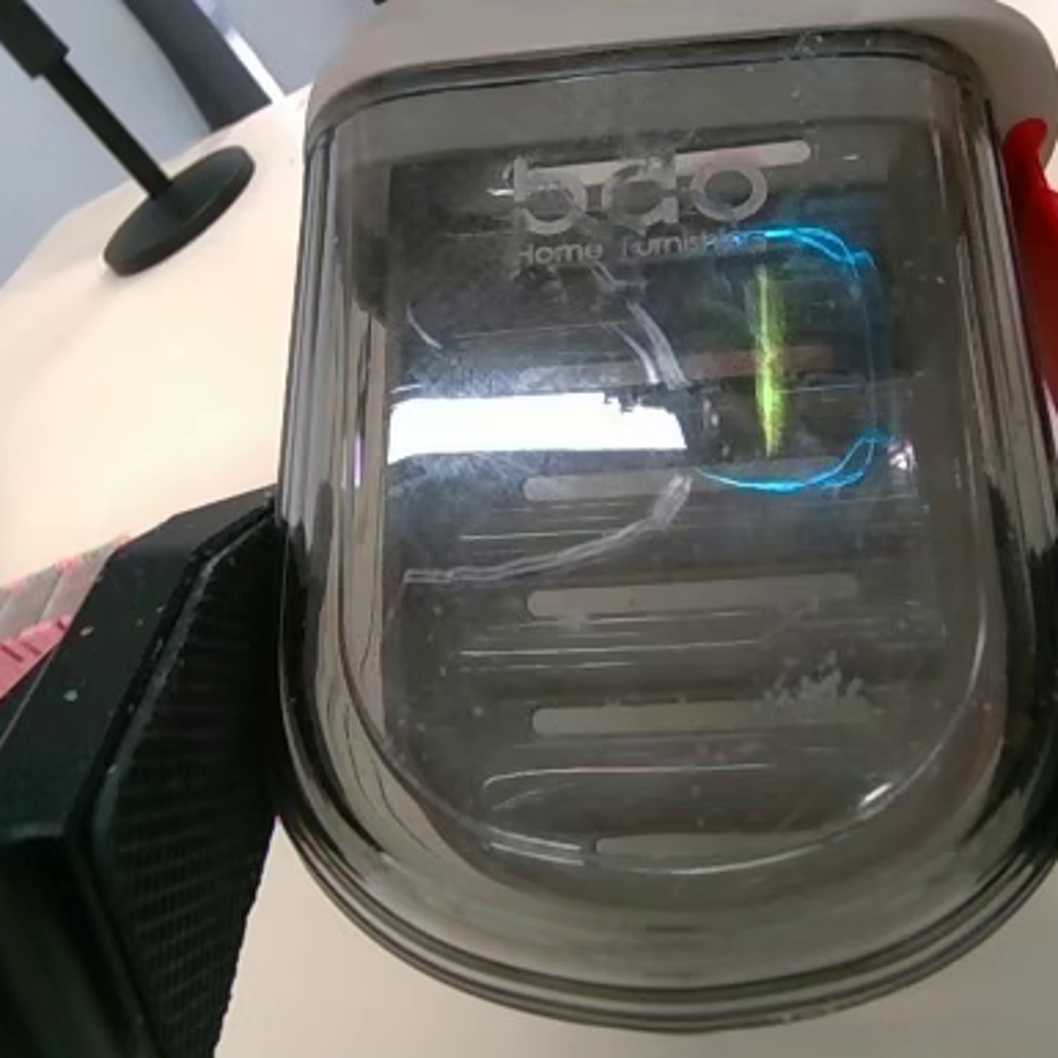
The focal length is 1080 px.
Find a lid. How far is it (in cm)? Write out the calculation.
Location: (671, 504)
Edges: (658, 52), (675, 1027)
Size in pixels = sqrt((675 - 658)^2 + (1027 - 52)^2) = 975 px
Actual size: about 8.0 cm
Depth = focal length * actual size / size in pixels = 1080 * 8.0 / 975 = 8.9 cm
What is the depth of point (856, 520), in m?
0.083
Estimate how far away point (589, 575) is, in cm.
8.4
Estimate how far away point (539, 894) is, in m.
0.078
